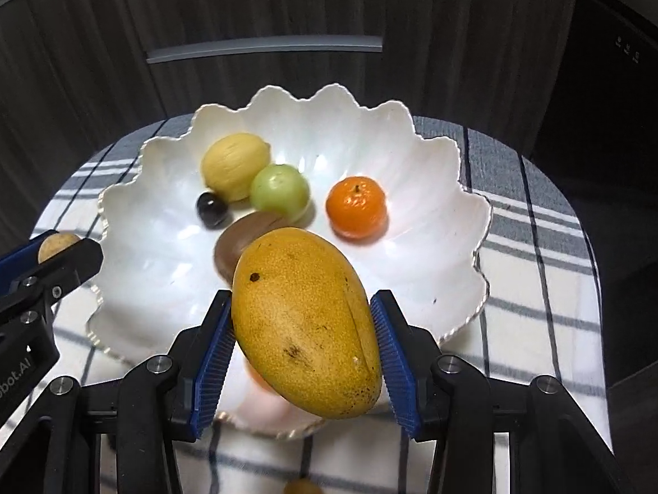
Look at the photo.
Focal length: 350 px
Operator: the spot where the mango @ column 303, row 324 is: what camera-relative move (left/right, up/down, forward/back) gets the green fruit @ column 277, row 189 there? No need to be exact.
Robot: 2 centimetres to the right / 5 centimetres down / 16 centimetres back.
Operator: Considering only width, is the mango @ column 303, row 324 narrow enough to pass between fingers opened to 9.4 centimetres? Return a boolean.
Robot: True
